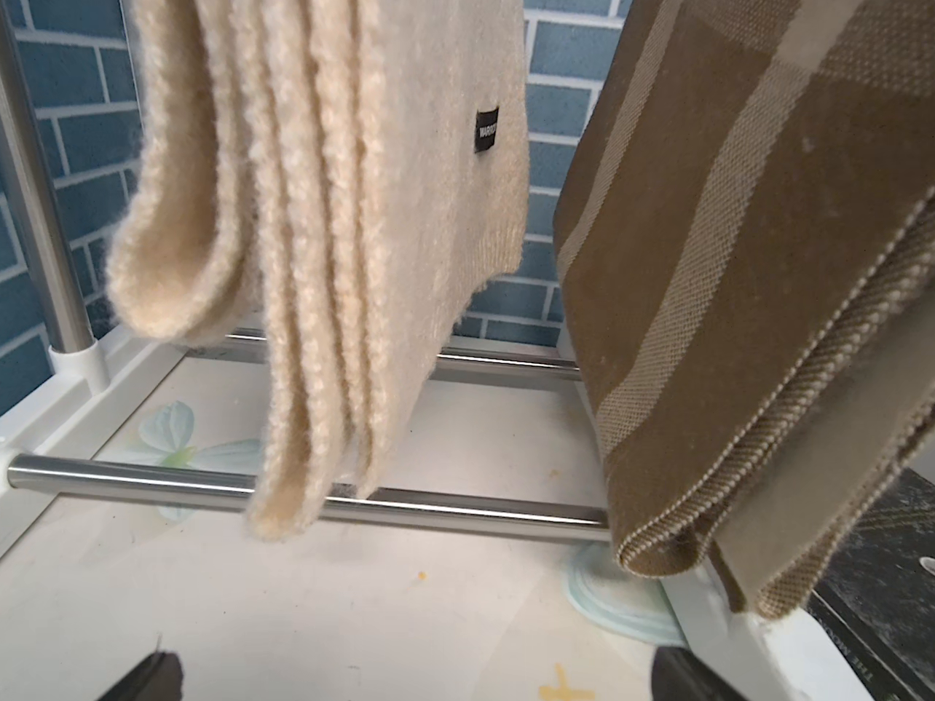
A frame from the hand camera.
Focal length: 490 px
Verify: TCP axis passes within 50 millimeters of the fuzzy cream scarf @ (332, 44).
No
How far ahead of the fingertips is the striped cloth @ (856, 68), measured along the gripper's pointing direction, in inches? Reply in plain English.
Along where the gripper points, the separation between its tips and the striped cloth @ (856, 68) is 3.5 inches.
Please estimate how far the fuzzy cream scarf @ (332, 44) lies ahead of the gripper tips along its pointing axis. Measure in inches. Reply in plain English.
Measured along the approach axis, the fingertips are short of the fuzzy cream scarf @ (332, 44) by 1.6 inches.
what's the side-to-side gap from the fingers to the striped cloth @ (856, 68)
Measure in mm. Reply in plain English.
To line the gripper up with the striped cloth @ (856, 68), it needs to move 117 millimeters to the right.
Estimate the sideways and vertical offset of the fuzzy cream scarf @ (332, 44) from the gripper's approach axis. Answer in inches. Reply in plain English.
In the gripper's own frame, pointing the fingers straight at the fuzzy cream scarf @ (332, 44) calls for a shift of 0.6 inches to the left and 3.9 inches up.
